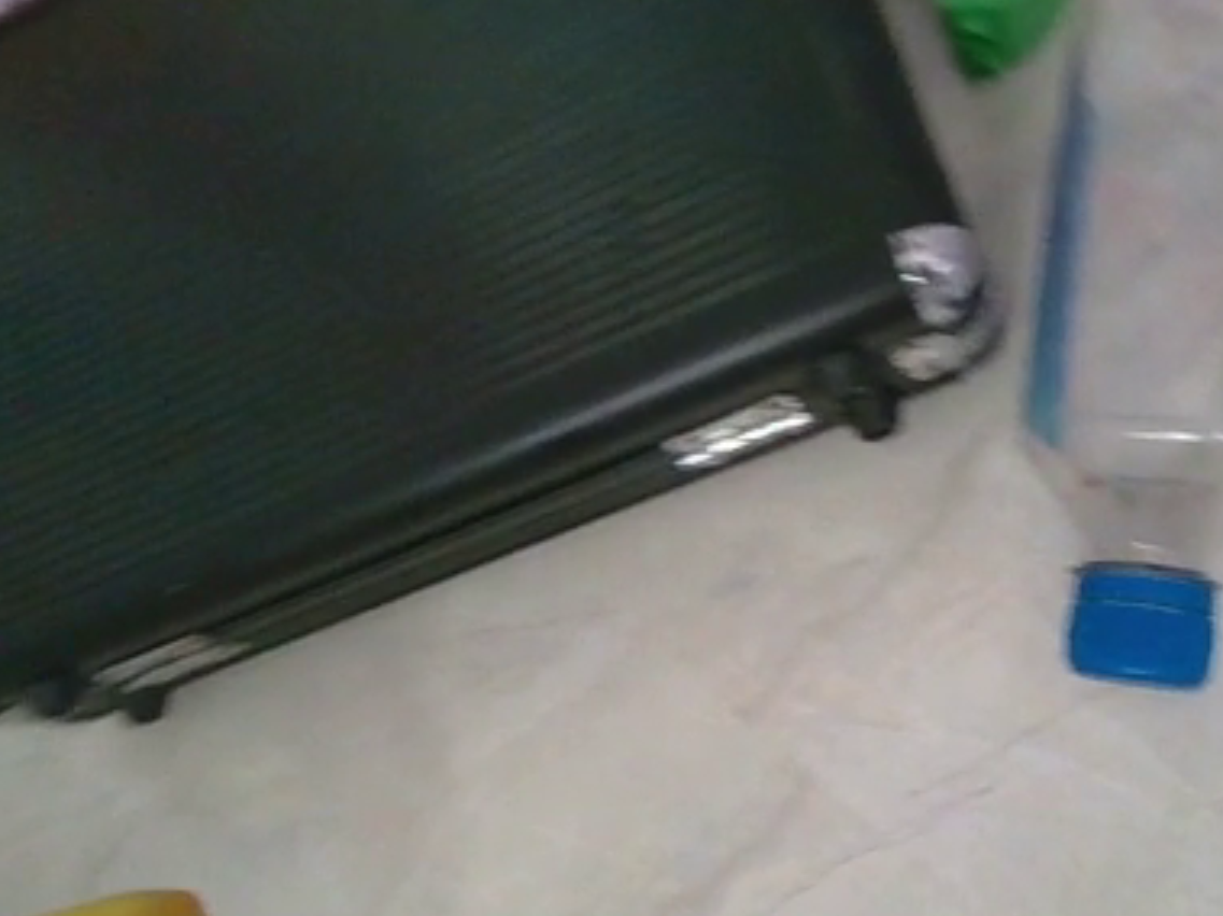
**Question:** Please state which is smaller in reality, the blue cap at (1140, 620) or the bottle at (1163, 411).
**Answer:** blue cap

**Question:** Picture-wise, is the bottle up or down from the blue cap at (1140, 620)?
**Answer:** up

